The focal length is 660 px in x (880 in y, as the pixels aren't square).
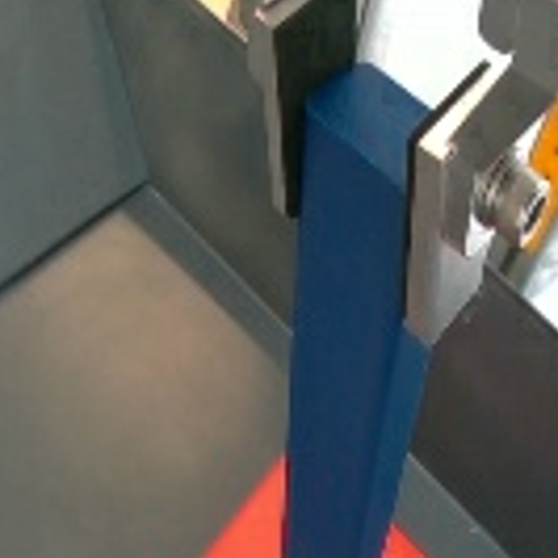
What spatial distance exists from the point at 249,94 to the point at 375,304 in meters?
0.45

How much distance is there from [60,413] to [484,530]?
0.36 m

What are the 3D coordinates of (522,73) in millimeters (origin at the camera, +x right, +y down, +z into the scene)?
(41, -26, 111)

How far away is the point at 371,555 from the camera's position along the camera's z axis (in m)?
0.22

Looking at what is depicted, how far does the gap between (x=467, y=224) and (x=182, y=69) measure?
53.3 centimetres

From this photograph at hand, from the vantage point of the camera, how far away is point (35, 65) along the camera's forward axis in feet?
2.00

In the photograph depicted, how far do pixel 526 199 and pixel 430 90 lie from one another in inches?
19.09

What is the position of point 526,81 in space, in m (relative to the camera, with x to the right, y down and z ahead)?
(0.043, -0.025, 0.112)

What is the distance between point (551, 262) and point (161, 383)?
34.1 centimetres

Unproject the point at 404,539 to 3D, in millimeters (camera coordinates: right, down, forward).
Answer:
(93, 144, 467)

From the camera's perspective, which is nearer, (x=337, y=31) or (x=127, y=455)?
(x=337, y=31)

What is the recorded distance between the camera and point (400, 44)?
58.2cm

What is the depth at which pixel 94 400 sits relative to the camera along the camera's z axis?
540 mm

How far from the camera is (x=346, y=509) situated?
0.20 metres

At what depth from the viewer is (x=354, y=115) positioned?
0.464 ft

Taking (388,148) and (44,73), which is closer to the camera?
(388,148)

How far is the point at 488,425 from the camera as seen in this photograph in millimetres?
518

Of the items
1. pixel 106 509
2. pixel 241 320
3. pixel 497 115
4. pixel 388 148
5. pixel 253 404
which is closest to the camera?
pixel 497 115

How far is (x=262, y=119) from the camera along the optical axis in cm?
57.5

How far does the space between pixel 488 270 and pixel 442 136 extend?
0.40 metres

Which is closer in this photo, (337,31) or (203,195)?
(337,31)

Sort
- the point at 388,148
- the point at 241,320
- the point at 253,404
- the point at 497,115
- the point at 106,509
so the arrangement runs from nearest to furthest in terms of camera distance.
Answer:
the point at 497,115, the point at 388,148, the point at 106,509, the point at 253,404, the point at 241,320

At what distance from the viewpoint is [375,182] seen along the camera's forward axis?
135 mm
